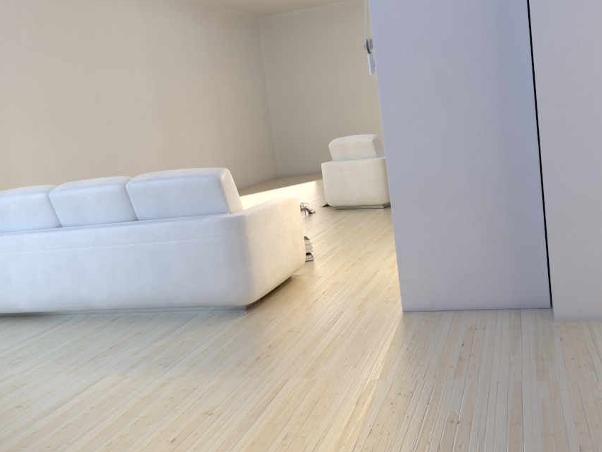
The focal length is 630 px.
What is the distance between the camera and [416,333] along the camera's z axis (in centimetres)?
292

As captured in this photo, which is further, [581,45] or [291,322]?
[291,322]

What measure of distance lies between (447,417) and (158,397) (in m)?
1.16

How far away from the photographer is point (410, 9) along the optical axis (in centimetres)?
298

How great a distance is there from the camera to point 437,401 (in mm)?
2206

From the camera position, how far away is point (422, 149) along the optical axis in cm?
308

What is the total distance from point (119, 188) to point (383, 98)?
1.69 meters

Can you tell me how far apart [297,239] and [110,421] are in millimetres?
2060

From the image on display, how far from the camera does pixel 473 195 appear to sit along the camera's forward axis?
3.04 metres

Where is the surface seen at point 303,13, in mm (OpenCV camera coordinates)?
(46, -4621, 13636)

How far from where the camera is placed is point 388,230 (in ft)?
18.8

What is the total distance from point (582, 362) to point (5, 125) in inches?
253

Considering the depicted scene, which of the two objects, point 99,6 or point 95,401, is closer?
point 95,401

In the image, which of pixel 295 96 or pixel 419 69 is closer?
pixel 419 69

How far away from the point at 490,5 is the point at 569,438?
6.29ft

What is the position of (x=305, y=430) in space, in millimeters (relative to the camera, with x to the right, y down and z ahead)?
(17, 684, 2117)

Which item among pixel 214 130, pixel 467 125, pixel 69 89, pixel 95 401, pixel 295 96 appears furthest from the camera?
pixel 295 96

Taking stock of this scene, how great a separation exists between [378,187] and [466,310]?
399cm

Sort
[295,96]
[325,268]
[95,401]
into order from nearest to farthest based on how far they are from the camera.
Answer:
[95,401] → [325,268] → [295,96]

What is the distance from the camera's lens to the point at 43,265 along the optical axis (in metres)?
3.96

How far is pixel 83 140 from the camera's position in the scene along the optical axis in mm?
8089

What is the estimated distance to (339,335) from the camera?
3019 millimetres

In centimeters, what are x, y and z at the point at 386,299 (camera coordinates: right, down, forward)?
(48, 41, 352)
